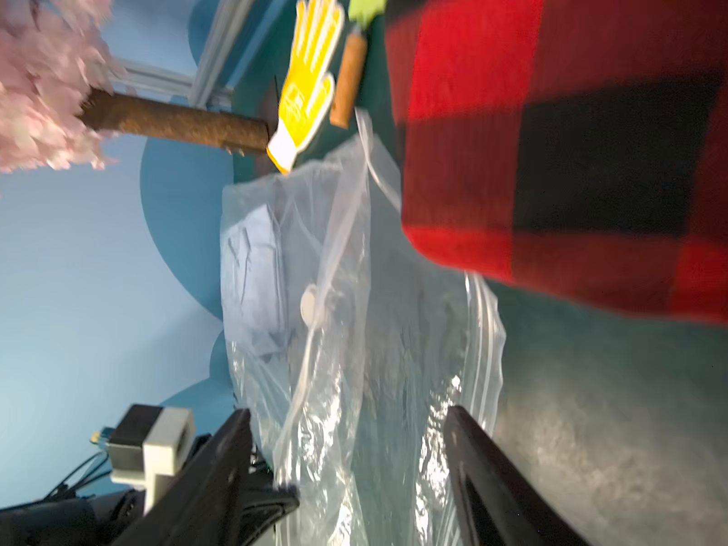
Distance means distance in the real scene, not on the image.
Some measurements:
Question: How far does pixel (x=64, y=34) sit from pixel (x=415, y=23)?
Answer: About 0.438 metres.

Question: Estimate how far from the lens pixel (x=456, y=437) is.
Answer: About 0.084 metres.

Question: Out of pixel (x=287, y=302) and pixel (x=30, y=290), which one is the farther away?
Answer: Pixel (x=30, y=290).

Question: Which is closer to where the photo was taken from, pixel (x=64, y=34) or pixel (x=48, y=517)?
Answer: Pixel (x=48, y=517).

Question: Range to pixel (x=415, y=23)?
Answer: About 0.111 metres.

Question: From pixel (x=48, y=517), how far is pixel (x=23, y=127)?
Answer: About 0.365 metres.

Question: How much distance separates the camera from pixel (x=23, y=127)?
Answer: About 0.305 metres.

